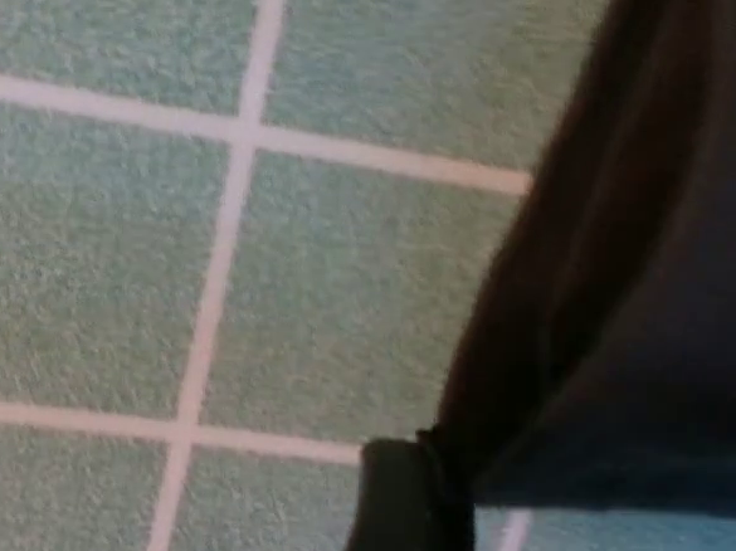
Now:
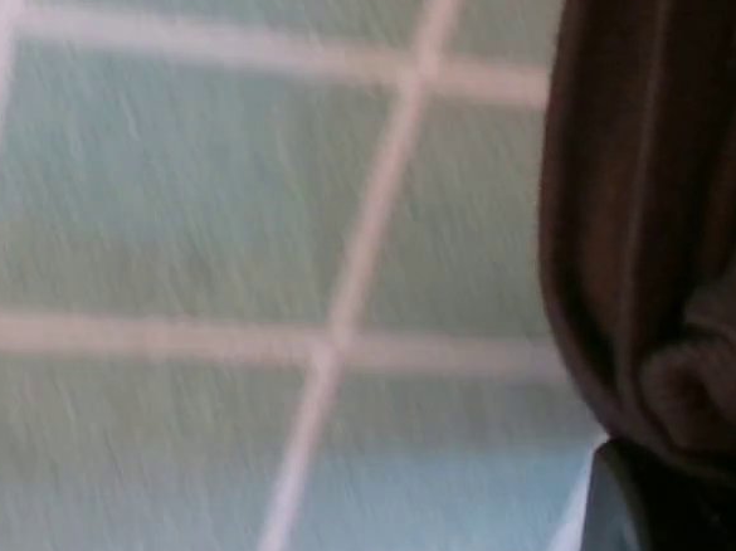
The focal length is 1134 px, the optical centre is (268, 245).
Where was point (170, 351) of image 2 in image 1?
hidden
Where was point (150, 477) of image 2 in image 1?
out of view
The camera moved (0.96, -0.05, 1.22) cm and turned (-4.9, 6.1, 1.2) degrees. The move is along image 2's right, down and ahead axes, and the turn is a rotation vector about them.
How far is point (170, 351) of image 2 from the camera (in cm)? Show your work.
Match in image 1: hidden, so can't triangulate
Estimated depth: about 13.6 cm
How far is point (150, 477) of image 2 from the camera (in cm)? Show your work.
Match in image 1: out of view, so can't triangulate
Estimated depth: about 14.4 cm
